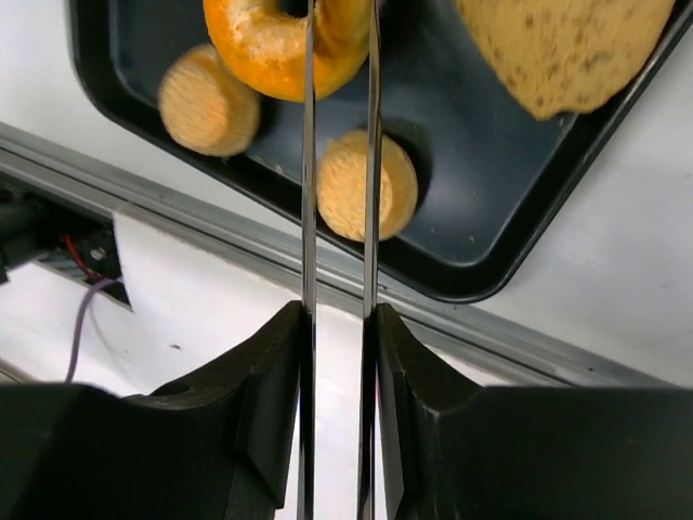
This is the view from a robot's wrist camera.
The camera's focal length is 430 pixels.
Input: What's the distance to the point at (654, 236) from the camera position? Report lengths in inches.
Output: About 8.8 in.
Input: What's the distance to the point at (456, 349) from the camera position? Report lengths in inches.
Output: About 12.1 in.
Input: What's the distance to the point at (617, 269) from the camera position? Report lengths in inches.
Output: About 9.4 in.
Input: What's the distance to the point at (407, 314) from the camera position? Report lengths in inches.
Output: About 12.6 in.
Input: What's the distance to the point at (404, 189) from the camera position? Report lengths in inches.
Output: About 9.5 in.
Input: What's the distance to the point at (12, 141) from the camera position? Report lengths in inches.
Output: About 16.6 in.
